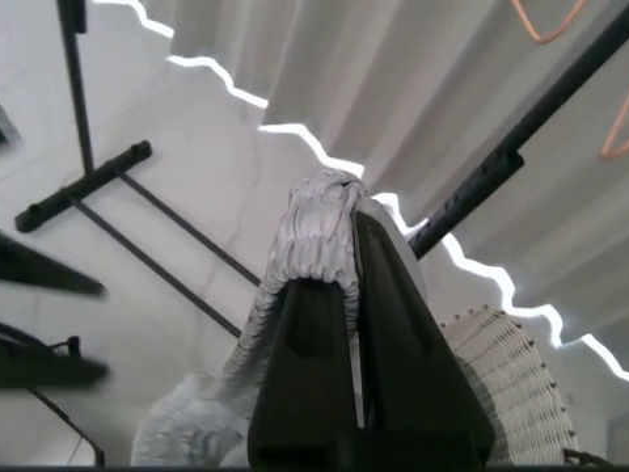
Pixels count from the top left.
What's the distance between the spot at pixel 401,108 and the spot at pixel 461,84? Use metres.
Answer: 0.18
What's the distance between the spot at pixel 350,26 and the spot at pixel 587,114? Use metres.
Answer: 0.63
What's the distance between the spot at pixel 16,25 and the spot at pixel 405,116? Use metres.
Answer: 1.26
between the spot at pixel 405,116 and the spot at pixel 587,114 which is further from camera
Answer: spot at pixel 405,116
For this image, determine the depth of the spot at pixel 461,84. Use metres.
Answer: 1.08
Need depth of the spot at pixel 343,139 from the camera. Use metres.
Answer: 1.37
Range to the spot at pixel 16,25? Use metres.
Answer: 1.32
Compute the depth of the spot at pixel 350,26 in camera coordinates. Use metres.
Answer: 1.15
